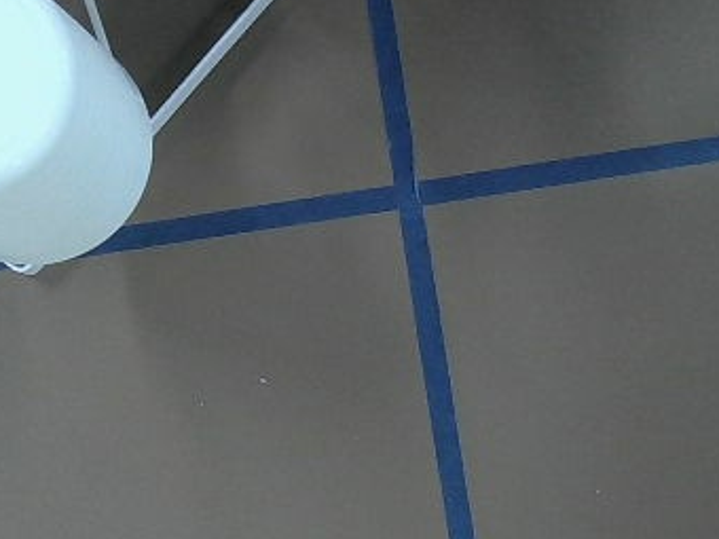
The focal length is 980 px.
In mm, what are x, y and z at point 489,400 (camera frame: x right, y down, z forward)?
(50, 51, 387)

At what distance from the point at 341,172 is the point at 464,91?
5.8cm

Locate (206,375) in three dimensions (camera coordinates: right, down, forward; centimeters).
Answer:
(-6.0, 4.1, 38.0)

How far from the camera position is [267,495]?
37.7cm

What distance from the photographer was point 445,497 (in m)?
0.382

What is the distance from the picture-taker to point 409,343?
387 mm

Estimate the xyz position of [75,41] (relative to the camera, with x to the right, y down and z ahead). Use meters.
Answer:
(-0.068, -0.055, 0.236)

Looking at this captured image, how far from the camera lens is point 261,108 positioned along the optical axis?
39.2 centimetres

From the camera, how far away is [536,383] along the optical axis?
39.0 cm

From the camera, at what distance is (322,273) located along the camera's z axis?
0.387 metres

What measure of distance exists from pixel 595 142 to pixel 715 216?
5.5 cm

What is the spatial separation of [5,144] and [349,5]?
20.7cm

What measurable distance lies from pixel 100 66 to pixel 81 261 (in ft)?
0.471

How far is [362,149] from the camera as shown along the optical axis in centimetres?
39.4

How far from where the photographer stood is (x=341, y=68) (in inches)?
15.61

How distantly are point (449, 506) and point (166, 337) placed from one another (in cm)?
12.9

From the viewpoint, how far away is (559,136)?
0.401 meters

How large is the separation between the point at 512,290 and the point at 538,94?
7.8 centimetres
